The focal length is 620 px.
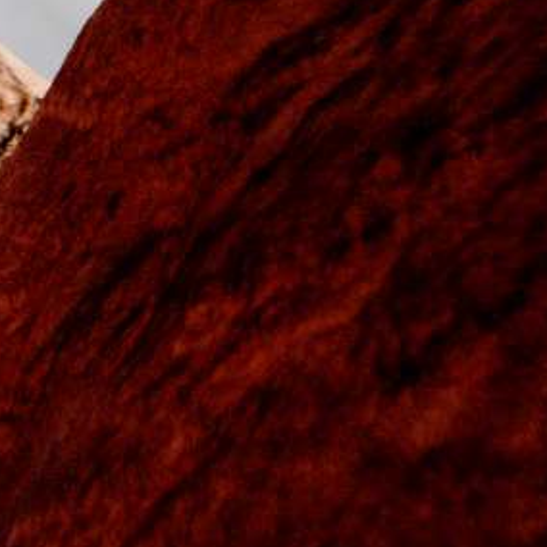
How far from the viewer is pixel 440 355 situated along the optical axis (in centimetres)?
191

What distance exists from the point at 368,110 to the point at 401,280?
0.72 metres

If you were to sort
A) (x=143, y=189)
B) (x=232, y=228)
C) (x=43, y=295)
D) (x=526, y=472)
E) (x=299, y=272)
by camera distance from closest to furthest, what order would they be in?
(x=526, y=472) → (x=299, y=272) → (x=232, y=228) → (x=143, y=189) → (x=43, y=295)

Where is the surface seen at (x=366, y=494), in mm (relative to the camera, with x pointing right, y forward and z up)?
(266, 1949, -616)

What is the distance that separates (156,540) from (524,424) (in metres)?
1.34

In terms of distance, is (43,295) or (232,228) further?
(43,295)

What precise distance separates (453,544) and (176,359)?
1.25 meters

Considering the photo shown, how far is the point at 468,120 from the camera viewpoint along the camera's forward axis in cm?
212

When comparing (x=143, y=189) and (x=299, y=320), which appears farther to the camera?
(x=143, y=189)

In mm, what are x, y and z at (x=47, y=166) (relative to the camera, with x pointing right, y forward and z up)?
(-1349, 3563, 643)

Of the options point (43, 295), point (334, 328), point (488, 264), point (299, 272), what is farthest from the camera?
point (43, 295)

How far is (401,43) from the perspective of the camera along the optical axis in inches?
94.7

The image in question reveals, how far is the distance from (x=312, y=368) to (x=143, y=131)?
1.56 metres

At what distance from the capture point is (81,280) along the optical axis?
3.30 m

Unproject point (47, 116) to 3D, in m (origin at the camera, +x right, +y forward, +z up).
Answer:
(-1.43, 3.72, 0.99)

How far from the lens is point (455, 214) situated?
201 centimetres

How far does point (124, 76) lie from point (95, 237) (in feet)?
2.89

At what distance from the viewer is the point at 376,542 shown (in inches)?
74.4

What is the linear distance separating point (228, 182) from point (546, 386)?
1.56 m

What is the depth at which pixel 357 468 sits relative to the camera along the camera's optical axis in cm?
199

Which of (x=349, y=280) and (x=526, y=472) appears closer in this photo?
(x=526, y=472)

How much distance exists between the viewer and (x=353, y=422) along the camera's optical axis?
205cm

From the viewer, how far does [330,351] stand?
7.12ft
